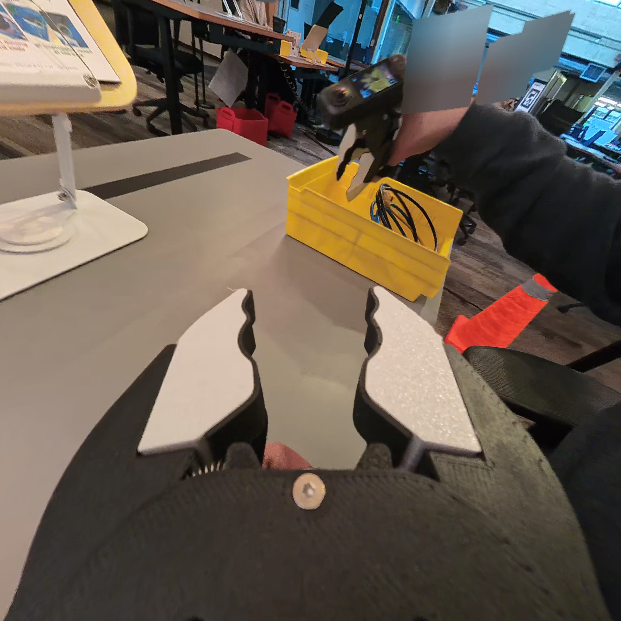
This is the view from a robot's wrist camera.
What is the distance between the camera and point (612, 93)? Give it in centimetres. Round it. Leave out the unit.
465
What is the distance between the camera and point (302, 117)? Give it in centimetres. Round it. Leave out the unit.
376
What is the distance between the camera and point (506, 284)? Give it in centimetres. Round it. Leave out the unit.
207
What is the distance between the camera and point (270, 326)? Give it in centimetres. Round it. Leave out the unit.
34
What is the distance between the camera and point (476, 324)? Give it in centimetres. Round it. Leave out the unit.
135
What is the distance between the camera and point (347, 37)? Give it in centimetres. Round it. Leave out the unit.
495
